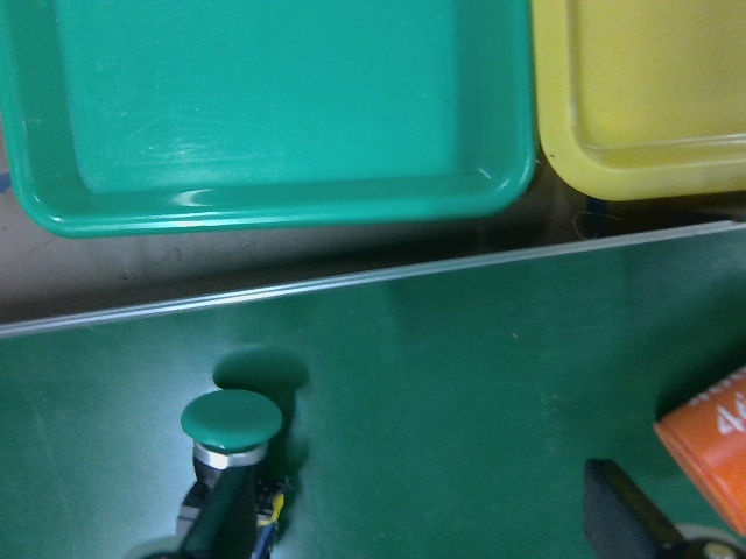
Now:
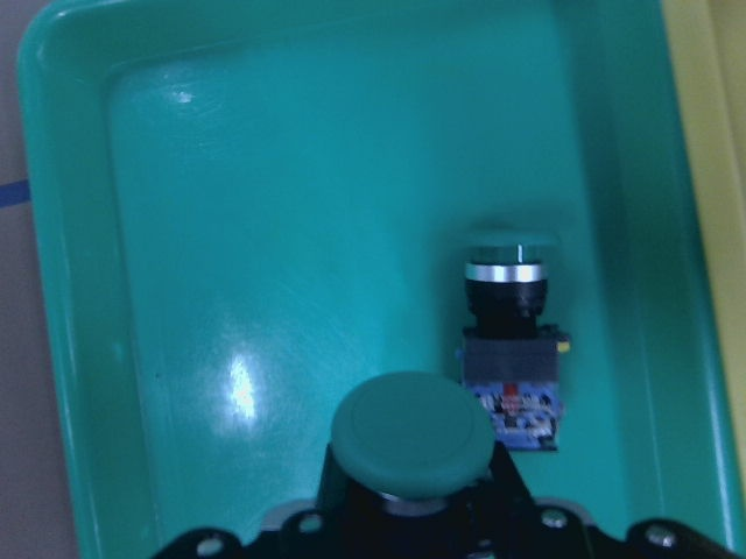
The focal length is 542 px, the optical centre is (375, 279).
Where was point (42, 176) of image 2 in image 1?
out of view
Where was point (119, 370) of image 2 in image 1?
out of view
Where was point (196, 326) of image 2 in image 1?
out of view
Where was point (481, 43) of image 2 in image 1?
out of view
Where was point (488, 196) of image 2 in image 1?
out of view
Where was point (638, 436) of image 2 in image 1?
out of view
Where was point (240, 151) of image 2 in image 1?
out of view
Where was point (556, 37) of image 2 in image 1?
out of view
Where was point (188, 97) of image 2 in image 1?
out of view
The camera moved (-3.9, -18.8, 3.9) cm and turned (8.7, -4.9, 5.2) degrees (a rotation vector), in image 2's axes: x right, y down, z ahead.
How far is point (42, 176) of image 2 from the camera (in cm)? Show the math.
Same point in image 1: out of view, so can't triangulate
Depth ≈ 21.7 cm
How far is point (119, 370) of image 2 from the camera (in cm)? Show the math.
Same point in image 1: out of view, so can't triangulate
Depth ≈ 23.3 cm
